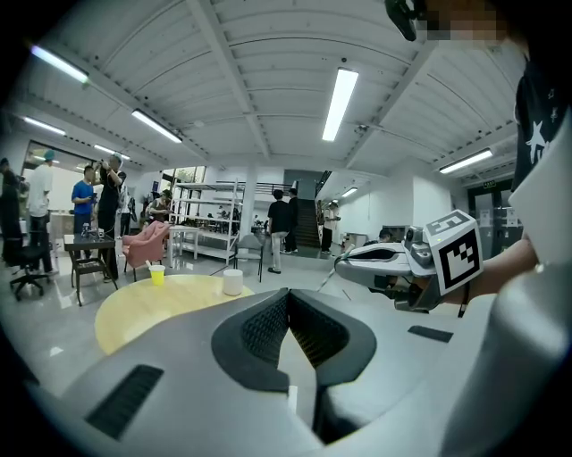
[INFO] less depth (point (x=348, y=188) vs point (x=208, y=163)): point (x=208, y=163)
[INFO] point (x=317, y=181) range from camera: 5.3 m
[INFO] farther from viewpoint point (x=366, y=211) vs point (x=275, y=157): point (x=366, y=211)
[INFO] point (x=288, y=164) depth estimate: 3.5 m
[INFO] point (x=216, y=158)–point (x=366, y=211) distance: 5.3 m
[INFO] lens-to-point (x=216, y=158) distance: 3.6 m
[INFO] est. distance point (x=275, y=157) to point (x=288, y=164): 0.4 m
